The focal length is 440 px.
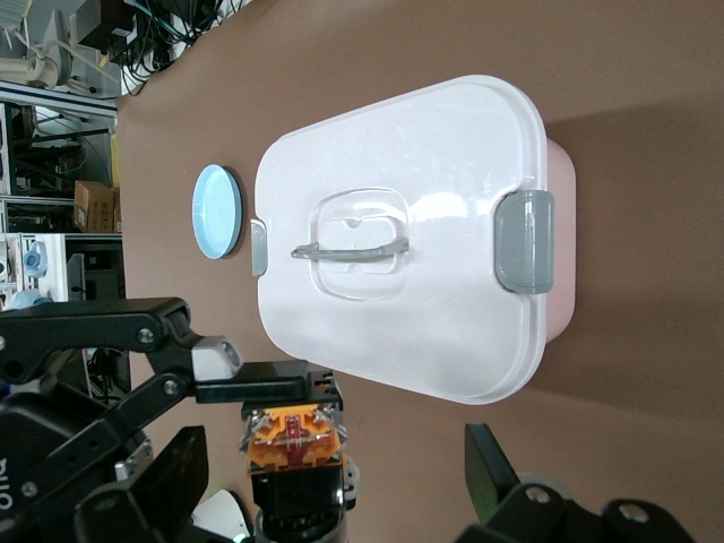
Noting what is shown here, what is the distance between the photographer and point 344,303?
1.327 feet

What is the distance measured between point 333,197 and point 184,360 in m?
0.263

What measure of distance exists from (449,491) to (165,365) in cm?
45.0

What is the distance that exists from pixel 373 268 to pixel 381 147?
0.101 metres

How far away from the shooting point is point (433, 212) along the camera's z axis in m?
0.329

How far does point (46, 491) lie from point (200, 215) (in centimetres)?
79.7

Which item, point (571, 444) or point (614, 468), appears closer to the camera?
point (614, 468)

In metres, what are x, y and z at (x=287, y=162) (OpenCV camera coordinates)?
(-0.079, -0.114, 0.450)

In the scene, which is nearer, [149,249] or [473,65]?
[473,65]

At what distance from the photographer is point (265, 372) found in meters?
0.177

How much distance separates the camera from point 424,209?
0.335 meters

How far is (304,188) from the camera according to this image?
1.429 ft

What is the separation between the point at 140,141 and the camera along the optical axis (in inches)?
46.53

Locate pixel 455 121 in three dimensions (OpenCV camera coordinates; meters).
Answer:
(0.064, -0.108, 0.310)

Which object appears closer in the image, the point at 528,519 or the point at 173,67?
the point at 528,519

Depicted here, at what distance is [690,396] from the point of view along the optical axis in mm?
348

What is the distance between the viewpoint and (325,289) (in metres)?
0.423

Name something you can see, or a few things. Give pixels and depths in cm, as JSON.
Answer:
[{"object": "switch", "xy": [294, 436], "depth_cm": 16.3}]
